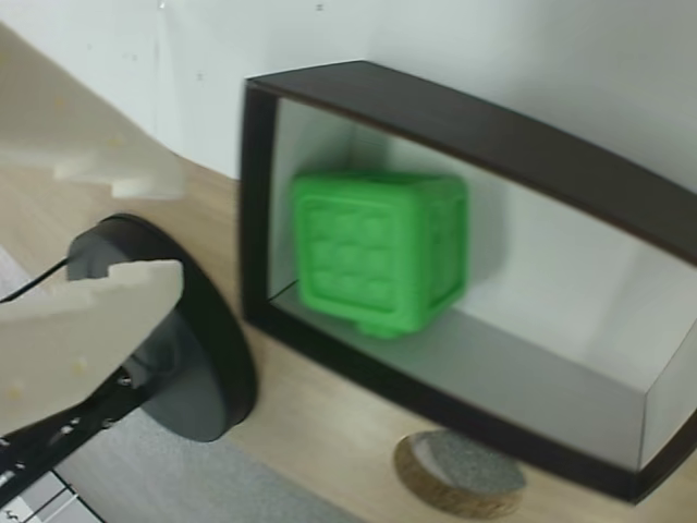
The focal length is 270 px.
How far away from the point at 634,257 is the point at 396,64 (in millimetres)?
164

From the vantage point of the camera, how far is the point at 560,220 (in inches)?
5.75

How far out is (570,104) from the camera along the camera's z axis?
12.7cm

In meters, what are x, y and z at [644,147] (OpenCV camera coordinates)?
(0.142, -0.053, 0.123)

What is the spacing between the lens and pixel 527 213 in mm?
151

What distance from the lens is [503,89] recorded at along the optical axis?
0.135 m

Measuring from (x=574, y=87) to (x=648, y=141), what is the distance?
42 millimetres

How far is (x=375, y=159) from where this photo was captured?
17.1 cm

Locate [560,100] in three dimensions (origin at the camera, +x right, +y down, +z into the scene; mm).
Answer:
(106, -78, 128)

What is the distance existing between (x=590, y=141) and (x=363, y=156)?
0.117 m

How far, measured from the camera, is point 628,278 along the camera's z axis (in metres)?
0.143

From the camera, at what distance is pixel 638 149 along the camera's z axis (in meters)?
0.124

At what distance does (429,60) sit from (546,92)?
60 mm

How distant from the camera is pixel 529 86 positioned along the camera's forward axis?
13.1 cm
